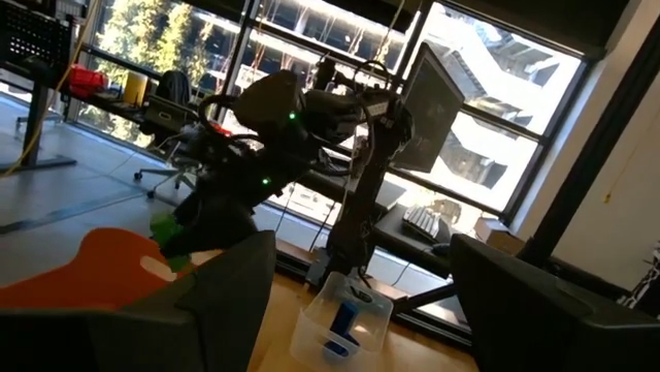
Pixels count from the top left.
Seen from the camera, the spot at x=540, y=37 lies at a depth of 3.17 meters.
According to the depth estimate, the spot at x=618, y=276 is 3.23 meters from the camera.
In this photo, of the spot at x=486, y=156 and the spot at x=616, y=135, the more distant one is the spot at x=486, y=156.
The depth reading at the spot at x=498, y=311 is 0.08 meters.
